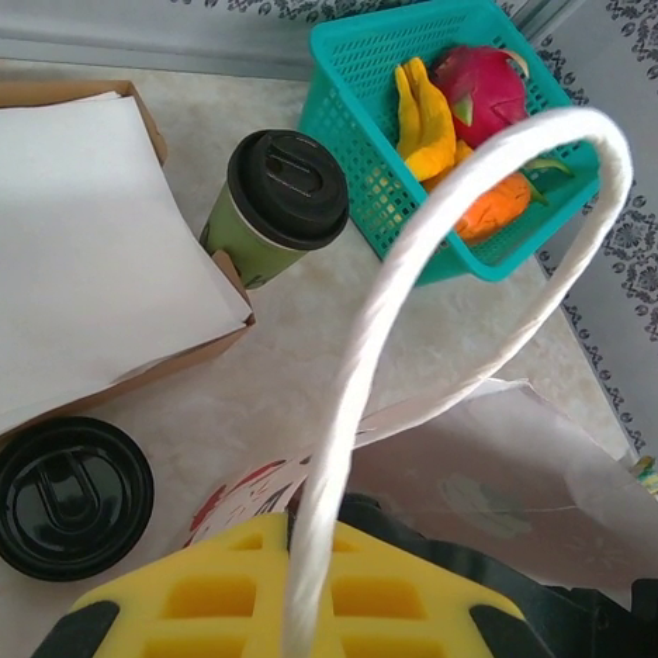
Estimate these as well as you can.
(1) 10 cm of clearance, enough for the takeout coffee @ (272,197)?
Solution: yes
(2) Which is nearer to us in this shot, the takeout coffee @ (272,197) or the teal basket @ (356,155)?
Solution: the takeout coffee
